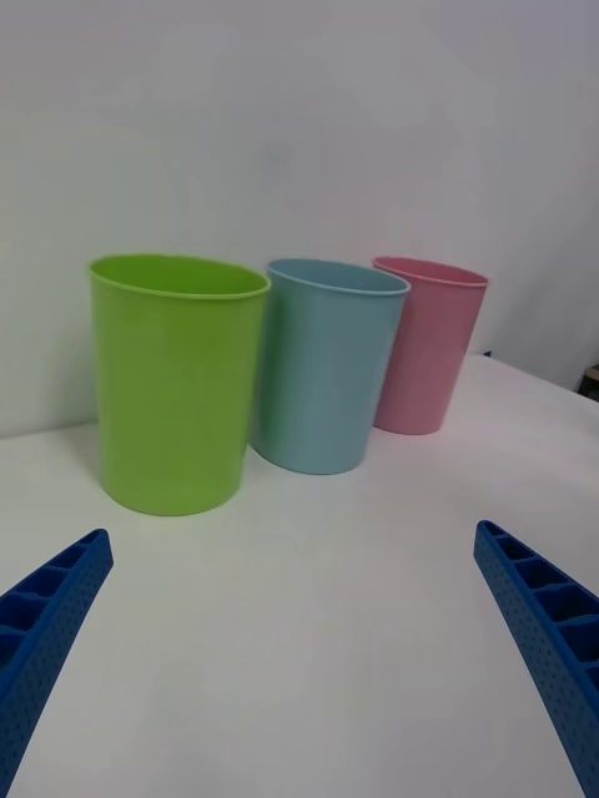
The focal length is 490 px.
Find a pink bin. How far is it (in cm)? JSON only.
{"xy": [436, 328], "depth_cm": 59.4}
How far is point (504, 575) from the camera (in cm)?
12.7
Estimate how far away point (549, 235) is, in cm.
100.7
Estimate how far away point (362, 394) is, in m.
0.53
